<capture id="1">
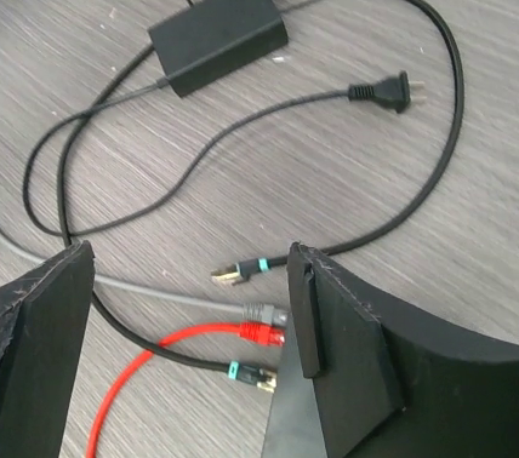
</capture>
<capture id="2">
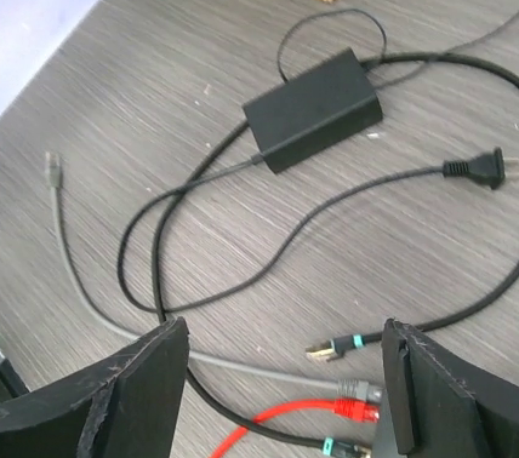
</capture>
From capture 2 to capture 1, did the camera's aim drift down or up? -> Down
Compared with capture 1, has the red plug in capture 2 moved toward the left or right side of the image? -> Right
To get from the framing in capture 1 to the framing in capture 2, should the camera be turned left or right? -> Left
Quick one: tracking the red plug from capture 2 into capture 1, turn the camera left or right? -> Left
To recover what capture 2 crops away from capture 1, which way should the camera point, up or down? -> Down
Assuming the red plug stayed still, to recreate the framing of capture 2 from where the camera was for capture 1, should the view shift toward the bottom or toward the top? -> Toward the top
